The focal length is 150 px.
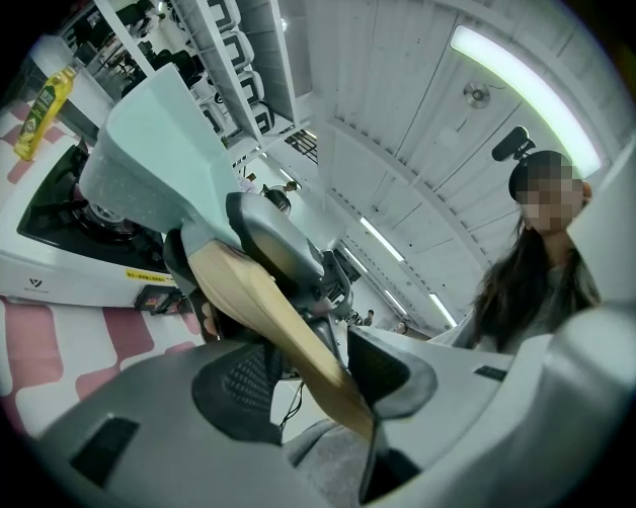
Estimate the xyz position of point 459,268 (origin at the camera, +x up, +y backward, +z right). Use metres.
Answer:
(-0.252, -2.100, 2.464)

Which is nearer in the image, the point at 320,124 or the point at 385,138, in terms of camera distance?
the point at 385,138

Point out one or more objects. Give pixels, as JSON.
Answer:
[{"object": "stove", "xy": [54, 254]}, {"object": "handle", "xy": [288, 330]}, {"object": "pan", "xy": [156, 137]}]

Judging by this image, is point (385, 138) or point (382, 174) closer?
point (385, 138)

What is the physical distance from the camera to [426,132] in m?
1.194

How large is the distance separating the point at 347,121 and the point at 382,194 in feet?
4.562

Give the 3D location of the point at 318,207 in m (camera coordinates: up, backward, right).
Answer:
(1.445, -4.663, 0.015)

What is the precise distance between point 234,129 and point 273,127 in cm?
52.6

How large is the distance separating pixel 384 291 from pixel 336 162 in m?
4.011

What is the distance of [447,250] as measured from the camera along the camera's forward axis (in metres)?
2.132

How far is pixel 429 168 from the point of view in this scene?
1.509 m

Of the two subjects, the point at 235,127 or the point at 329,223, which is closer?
the point at 235,127

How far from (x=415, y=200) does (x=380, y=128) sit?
46.74 inches

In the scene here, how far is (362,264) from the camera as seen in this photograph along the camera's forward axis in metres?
4.719

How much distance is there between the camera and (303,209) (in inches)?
184.36

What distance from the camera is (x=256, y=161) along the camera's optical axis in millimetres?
4742

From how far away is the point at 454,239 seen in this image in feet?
6.149

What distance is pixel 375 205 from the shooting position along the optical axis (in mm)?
3038
